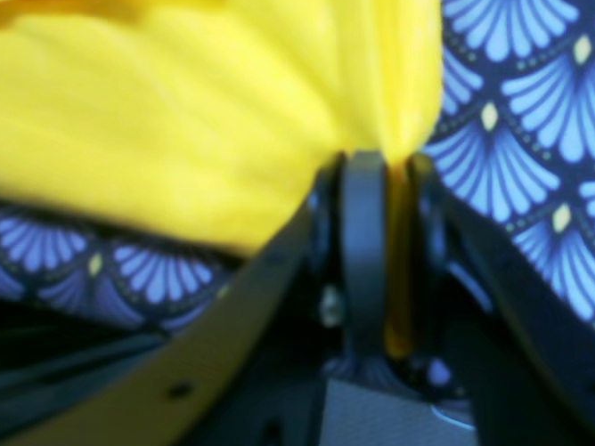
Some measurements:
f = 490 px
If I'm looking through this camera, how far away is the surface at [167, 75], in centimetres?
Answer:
13 centimetres
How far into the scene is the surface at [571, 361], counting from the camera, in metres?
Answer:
0.06 metres
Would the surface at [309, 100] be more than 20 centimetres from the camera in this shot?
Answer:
no
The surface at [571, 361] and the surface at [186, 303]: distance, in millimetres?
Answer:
99 millimetres
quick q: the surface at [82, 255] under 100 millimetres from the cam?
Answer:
no
